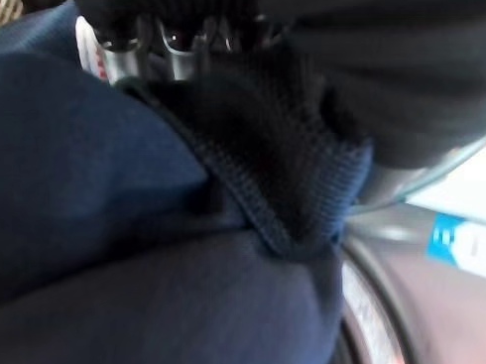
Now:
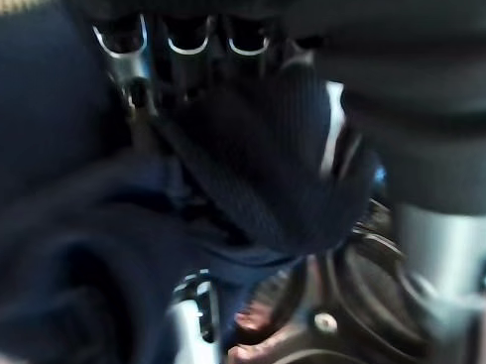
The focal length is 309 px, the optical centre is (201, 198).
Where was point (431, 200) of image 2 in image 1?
on the gripper
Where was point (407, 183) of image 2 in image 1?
on the gripper
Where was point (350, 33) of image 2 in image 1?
on the gripper
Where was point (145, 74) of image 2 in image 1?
moved
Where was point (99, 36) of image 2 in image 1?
moved
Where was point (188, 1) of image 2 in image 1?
on the gripper
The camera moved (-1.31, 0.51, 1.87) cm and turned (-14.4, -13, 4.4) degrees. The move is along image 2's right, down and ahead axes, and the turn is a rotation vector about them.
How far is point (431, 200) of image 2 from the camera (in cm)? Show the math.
Match in image 1: it moves with the camera, so can't triangulate
Estimated depth ≈ 8.7 cm
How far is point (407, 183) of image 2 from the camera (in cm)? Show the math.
Match in image 1: it moves with the camera, so can't triangulate
Estimated depth ≈ 8.1 cm
